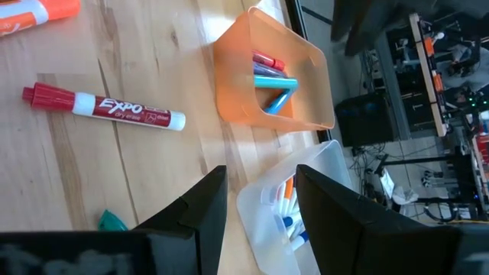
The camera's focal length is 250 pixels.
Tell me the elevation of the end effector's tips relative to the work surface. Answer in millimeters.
150 mm.

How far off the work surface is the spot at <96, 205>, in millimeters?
0 mm.

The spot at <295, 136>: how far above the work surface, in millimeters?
0 mm.

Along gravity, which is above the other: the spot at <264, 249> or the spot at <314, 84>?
The spot at <314, 84>.

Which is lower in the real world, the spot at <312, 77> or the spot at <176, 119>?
The spot at <176, 119>.

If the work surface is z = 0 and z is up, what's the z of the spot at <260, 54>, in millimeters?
19 mm.

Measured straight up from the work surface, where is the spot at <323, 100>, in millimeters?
52 mm.

